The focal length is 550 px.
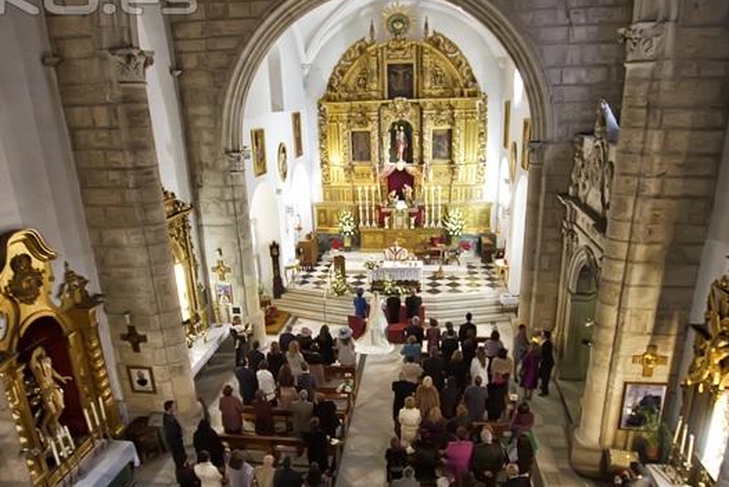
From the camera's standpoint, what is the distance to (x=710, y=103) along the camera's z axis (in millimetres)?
6550

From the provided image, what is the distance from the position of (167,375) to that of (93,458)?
1.57 meters

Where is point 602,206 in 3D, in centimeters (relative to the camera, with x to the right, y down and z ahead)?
(368, -56, 867)

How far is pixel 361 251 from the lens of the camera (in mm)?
20890

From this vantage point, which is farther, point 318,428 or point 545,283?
point 545,283

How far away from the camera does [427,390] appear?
7.99 meters

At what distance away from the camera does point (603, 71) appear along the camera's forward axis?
10.4 meters

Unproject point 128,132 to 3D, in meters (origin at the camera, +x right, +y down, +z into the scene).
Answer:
(-3.33, -1.55, 7.81)

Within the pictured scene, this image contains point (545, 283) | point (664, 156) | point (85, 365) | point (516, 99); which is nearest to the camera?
point (664, 156)

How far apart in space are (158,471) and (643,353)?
7.33 m

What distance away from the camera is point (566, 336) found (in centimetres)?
1050

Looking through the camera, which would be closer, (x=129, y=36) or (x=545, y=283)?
(x=129, y=36)

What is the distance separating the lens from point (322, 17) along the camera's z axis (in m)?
19.0

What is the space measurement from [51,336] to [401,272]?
10.2m

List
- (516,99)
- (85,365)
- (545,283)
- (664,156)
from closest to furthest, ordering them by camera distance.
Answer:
1. (664,156)
2. (85,365)
3. (545,283)
4. (516,99)

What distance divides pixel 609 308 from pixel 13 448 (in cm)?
702

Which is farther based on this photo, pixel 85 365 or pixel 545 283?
pixel 545 283

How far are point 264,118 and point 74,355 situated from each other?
9.59m

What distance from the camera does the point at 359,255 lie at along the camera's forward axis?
20427mm

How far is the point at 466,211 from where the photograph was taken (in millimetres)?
21443

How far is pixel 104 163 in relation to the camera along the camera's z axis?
311 inches

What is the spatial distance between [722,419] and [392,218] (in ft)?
51.0

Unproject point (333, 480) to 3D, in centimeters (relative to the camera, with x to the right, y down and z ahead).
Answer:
(-46, 346, 786)
